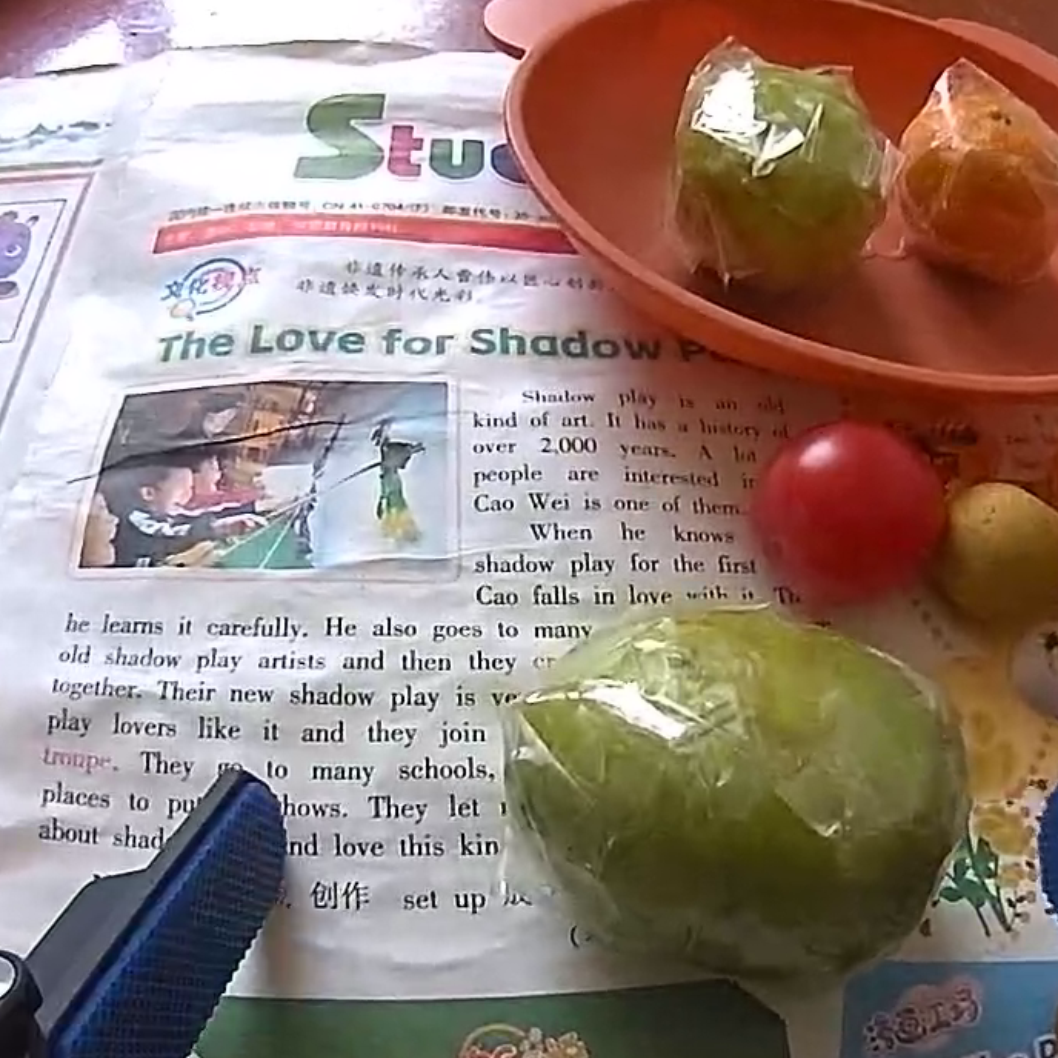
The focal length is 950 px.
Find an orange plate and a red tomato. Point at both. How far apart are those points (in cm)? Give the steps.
Orange plate: pixel (592, 106), depth ~ 18.2 cm
Red tomato: pixel (849, 509), depth ~ 13.1 cm
Difference across the image ~ 9.3 cm
Depth difference = 18.2 - 13.1 = 5.1 cm
Distance = sqrt(difference across the image**2 + depth difference**2) = sqrt(9.3**2 + 5.1**2) = 10.6 cm
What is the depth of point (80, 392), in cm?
14.2
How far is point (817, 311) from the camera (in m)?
0.177
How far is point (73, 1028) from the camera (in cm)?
6.1
